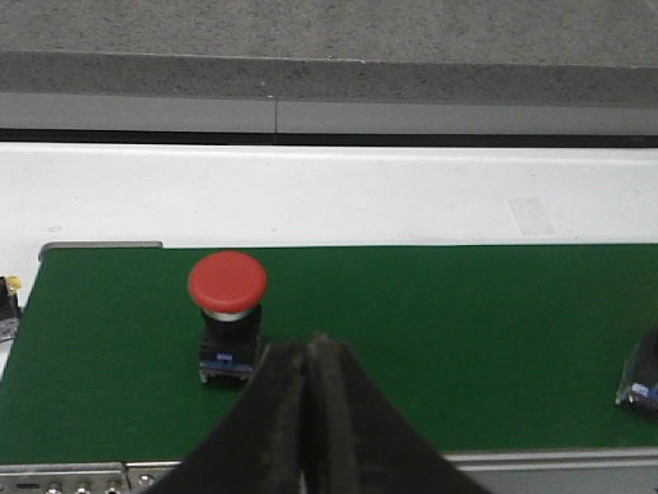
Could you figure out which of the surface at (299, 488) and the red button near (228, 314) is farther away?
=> The red button near (228, 314)
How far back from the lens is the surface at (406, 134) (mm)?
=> 619 mm
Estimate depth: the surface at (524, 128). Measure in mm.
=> 620 mm
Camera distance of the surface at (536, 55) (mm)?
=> 559 mm
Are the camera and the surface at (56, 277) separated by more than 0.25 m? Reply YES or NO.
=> YES
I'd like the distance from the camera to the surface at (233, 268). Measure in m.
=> 0.322 m
